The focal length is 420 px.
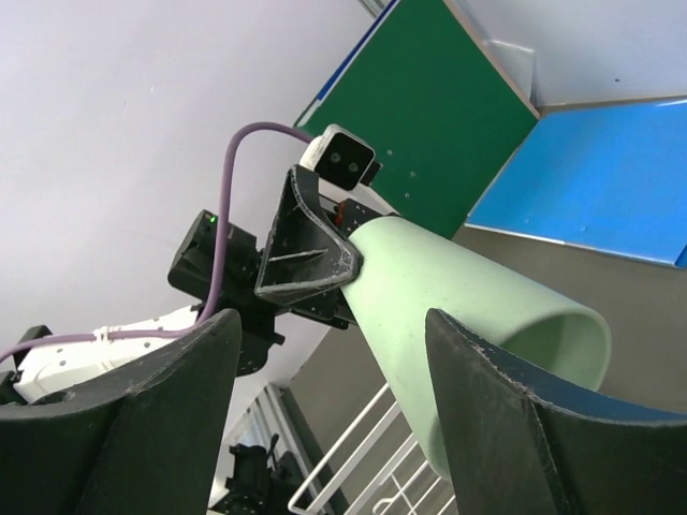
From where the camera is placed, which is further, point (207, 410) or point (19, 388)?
point (19, 388)

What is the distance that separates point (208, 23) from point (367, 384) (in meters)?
0.65

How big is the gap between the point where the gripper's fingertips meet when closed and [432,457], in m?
0.06

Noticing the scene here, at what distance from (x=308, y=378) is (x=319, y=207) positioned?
23.45 inches

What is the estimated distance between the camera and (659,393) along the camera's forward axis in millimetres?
382

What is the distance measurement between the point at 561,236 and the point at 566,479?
54.3 cm

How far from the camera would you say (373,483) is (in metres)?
0.50

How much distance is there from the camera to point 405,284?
186 mm

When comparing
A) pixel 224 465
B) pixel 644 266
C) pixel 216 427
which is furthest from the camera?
pixel 224 465

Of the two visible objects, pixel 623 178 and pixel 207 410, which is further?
pixel 623 178

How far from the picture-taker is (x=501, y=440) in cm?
8.1

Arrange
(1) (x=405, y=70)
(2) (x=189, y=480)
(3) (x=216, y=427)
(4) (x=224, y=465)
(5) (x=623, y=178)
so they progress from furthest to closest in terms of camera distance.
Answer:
(1) (x=405, y=70)
(4) (x=224, y=465)
(5) (x=623, y=178)
(3) (x=216, y=427)
(2) (x=189, y=480)

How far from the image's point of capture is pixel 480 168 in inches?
28.02

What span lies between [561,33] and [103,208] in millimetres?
760

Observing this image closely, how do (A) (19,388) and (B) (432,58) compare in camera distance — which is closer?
(A) (19,388)

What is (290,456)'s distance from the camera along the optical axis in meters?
0.69

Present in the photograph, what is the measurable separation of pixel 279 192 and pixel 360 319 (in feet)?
2.07

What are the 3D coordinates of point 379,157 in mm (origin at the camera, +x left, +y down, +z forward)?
(-55, -159, 644)

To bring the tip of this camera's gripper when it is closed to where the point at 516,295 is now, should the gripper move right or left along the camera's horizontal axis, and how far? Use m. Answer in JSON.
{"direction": "right", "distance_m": 0.066}

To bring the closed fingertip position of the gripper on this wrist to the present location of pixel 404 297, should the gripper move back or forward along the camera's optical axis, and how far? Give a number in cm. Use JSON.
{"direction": "forward", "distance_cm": 3.3}

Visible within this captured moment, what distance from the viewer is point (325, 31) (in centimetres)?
76.2

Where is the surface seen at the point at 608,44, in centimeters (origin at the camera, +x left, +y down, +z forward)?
(-35.0, -28.7, 55.0)

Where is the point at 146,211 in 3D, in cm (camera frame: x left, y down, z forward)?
(34.6, -8.6, 73.6)

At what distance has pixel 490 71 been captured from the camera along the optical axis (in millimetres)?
674

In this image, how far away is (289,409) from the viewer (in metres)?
0.80

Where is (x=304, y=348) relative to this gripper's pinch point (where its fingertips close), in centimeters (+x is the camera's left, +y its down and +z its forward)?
(8.2, 17.0, 77.1)

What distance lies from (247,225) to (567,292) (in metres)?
0.56
